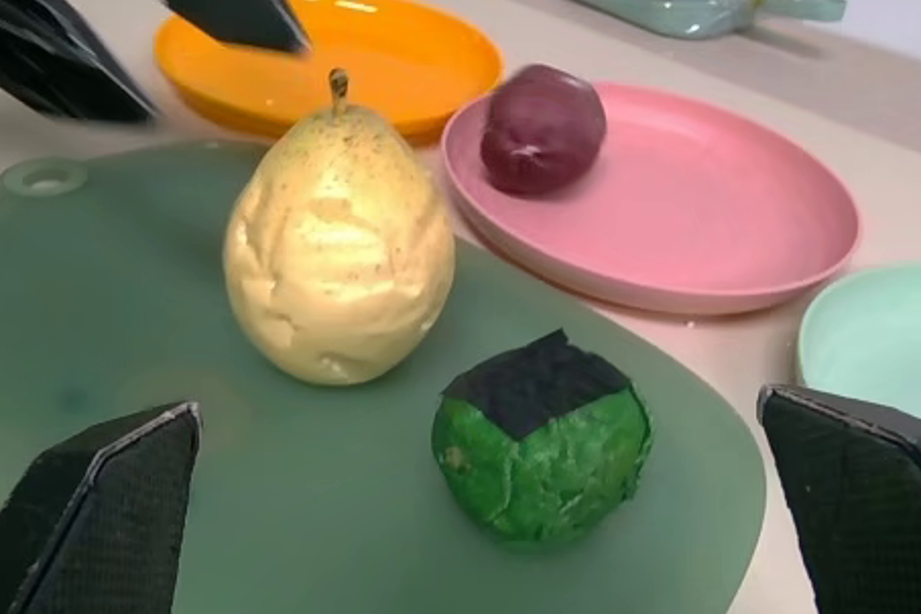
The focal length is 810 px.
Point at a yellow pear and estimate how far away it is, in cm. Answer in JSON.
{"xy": [338, 247], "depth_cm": 22.1}
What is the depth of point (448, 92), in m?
0.452
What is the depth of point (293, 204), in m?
0.222
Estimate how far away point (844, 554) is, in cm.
8.2
